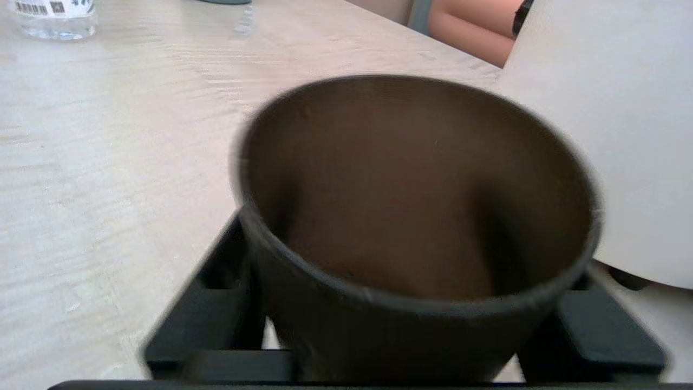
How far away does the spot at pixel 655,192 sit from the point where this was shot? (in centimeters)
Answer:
approx. 20.3 cm
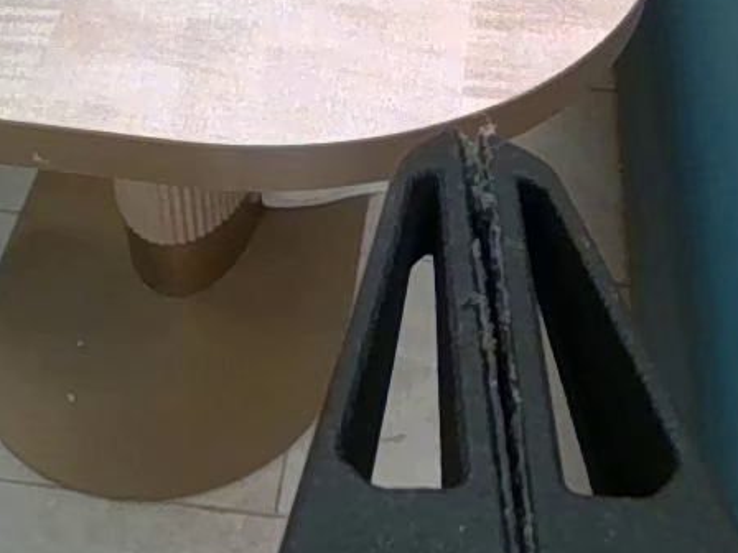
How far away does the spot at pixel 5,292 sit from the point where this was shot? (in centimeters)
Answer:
approx. 106.0 cm
